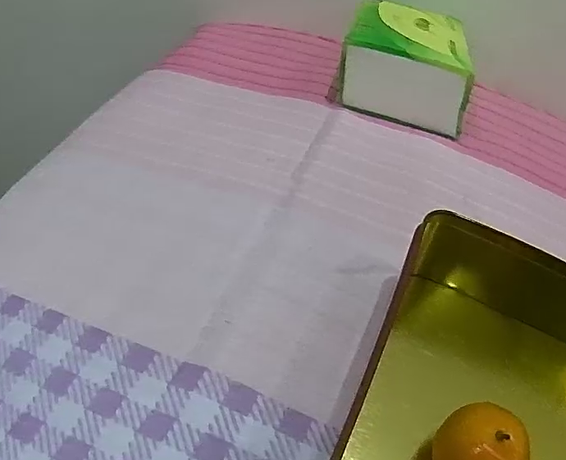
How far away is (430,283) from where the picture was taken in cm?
25.9

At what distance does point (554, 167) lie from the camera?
1.240 feet

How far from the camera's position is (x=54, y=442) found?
0.177m

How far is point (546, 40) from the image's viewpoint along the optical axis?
0.408 m

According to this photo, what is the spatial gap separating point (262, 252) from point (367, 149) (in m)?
0.129

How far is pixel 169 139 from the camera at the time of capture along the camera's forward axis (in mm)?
335

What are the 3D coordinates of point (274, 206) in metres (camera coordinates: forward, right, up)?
(0.292, -0.005, 0.014)

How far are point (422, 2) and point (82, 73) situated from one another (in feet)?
1.388

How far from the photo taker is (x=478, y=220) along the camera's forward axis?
30.9 cm

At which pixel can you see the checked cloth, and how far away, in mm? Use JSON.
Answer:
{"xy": [54, 404], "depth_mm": 190}

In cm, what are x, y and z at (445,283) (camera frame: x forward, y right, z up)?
(25.8, 8.6, -2.4)

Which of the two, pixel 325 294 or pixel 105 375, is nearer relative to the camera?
pixel 105 375

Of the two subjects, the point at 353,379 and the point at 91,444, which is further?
the point at 353,379

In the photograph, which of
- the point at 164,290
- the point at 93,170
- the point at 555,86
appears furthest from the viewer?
the point at 555,86

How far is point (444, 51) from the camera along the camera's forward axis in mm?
352

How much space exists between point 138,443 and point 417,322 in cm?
14.3

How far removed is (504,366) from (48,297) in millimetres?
231

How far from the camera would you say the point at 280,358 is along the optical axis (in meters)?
0.218
